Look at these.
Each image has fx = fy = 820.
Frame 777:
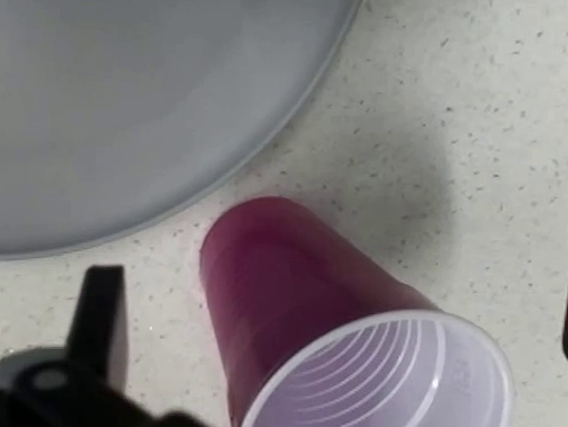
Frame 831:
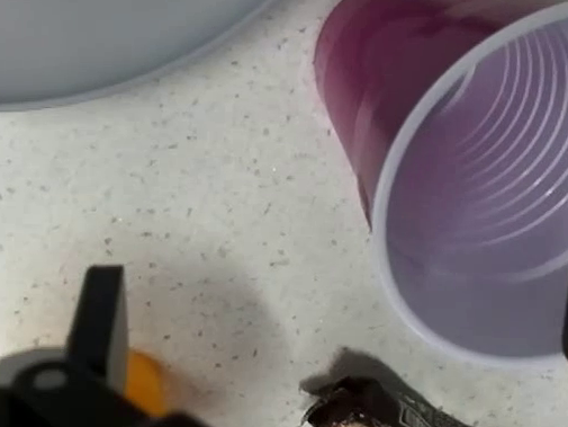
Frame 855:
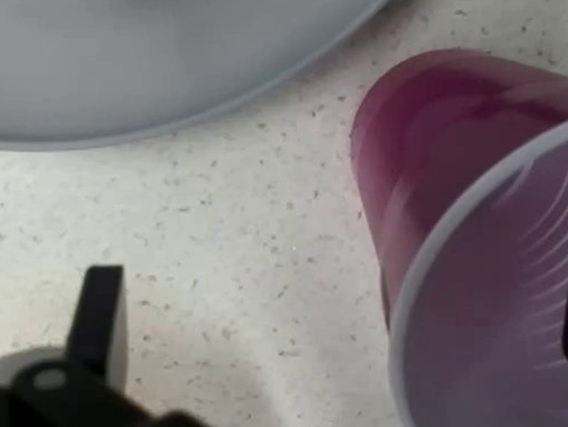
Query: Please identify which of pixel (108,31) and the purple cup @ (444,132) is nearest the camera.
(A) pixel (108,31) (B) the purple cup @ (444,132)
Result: (B)
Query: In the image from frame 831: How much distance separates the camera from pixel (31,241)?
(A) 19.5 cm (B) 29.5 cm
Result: (B)
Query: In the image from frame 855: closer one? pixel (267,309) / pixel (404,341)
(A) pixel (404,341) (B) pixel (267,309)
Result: (A)
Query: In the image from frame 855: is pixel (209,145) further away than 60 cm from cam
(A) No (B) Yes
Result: (A)
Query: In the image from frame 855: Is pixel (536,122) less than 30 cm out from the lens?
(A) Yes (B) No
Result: (A)
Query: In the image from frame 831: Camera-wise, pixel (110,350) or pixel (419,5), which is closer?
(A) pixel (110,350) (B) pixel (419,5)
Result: (A)
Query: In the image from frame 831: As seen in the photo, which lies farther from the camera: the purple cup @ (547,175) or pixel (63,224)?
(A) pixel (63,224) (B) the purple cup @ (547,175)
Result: (A)
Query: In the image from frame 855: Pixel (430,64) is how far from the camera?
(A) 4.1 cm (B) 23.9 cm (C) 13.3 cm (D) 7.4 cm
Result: (B)
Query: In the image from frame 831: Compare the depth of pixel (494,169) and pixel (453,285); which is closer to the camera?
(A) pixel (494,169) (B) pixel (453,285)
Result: (B)
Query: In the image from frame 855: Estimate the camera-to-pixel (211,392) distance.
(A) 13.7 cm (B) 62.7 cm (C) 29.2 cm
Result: (C)
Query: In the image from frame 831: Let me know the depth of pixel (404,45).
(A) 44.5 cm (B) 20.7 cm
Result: (B)
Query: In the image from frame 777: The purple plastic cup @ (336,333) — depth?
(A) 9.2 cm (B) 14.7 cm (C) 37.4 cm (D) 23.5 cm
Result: (D)
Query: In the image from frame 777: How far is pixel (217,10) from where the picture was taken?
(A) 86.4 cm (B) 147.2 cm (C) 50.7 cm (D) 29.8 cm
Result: (D)
